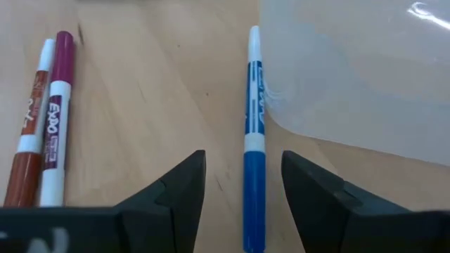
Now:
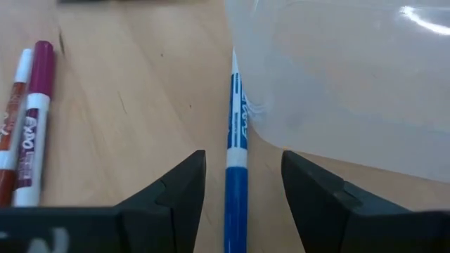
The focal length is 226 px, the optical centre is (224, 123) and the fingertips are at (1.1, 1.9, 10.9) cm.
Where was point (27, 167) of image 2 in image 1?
[52, 150]
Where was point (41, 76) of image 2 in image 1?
[62, 65]
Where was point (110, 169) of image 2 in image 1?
[130, 155]
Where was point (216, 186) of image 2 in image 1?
[235, 170]
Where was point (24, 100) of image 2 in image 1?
[47, 88]
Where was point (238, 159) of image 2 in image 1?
[256, 143]
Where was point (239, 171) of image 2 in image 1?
[256, 156]
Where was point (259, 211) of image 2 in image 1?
[277, 194]
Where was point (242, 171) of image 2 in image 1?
[260, 155]
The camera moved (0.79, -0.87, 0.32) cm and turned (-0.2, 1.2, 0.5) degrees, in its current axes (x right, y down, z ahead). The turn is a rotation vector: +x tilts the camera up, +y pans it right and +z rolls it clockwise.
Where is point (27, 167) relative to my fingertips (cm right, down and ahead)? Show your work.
In image 1: (52, 150)
Lens distortion: small
Corrected for the turn = (52, 150) rotated by (0.2, -1.2, -0.5) degrees = (45, 151)
Disparity in x = 45 − 27 = 18 px
Pixels from centre = 45 − 224 = -179 px
Depth = (focal length × move right − pixels from centre × move ahead) / disparity = (226 × 0.79 − (-179) × 0.32) / 18 = (178.54 − (-57.28)) / 18 = 235.82 / 18 = 13.1 cm
Right of the camera ≈ -11.6 cm
Down from the camera ≈ 2.6 cm
Offset = (right, down, depth) − fingertips = (-11.6, 2.6, 13.1) − (1.1, 1.9, 10.9) = (-12.7, 0.7, 2.2) cm
Would the fingertips close on that exact spot? no
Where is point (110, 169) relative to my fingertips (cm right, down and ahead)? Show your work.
In image 1: (130, 155)
Lens distortion: small
Corrected for the turn = (130, 155) rotated by (0.2, -1.2, -0.5) degrees = (125, 155)
Disparity in x = 125 − 110 = 15 px
Pixels from centre = 125 − 224 = -99 px
Depth = (focal length × move right − pixels from centre × move ahead) / disparity = (226 × 0.79 − (-99) × 0.32) / 15 = (178.54 − (-31.68)) / 15 = 210.22 / 15 = 14.0 cm
Right of the camera = (x − centre x) × depth / focal length = (110 − 224) × 14.0 / 226 = -7.1 cm
Down from the camera = (y − centre y) × depth / focal length = (169 − 123) × 14.0 / 226 = 2.8 cm
Offset = (right, down, depth) − fingertips = (-7.1, 2.8, 14.0) − (1.1, 1.9, 10.9) = (-8.2, 0.9, 3.1) cm
Would the fingertips close on that exact spot? no
